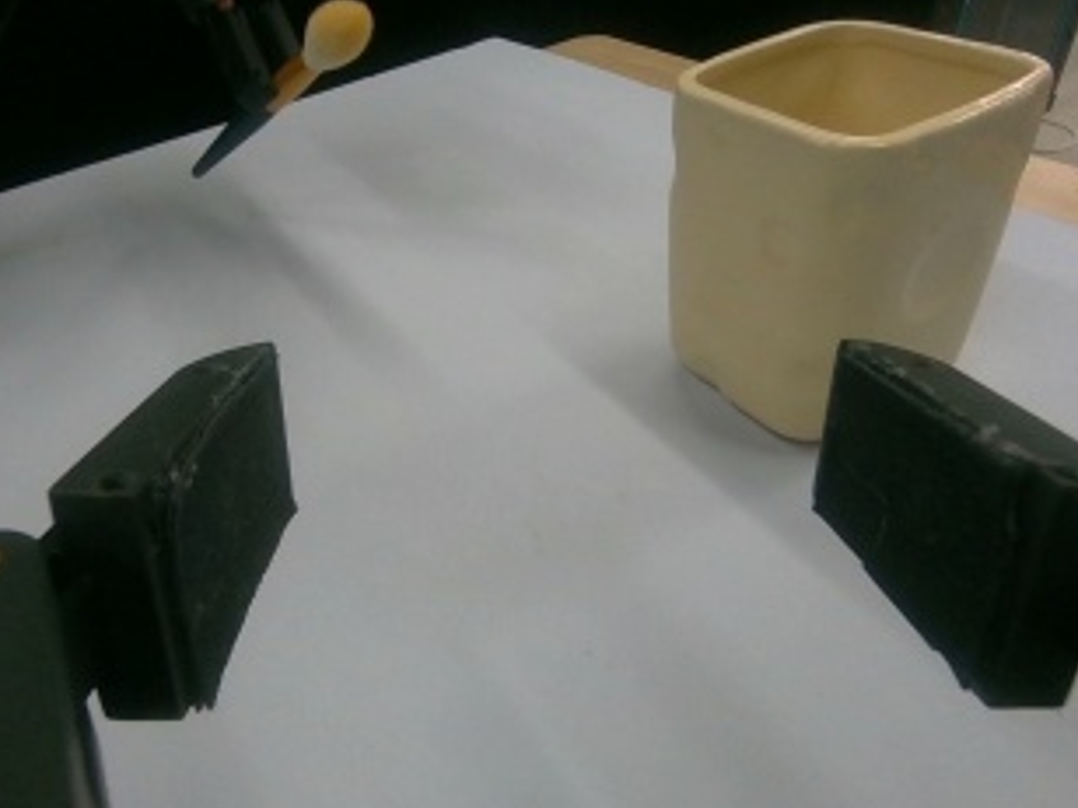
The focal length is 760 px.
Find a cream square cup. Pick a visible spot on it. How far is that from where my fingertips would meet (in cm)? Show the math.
Where the fingertips would meet: at (559, 470), depth ≈ 11.2 cm
Cream square cup: at (894, 183), depth ≈ 19.2 cm
Ahead = object depth - fingertip depth = 19.2 - 11.2 = 8.0 cm
Right of the fingertips ≈ 9.2 cm
Down from the fingertips ≈ -6.7 cm
Total distance = sqrt(ahead^2 + right^2 + down^2) = sqrt(8.0^2 + 9.2^2 + (-6.7)^2) = 13.9 cm
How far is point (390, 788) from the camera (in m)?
0.195
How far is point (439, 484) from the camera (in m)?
0.272
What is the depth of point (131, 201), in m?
0.501
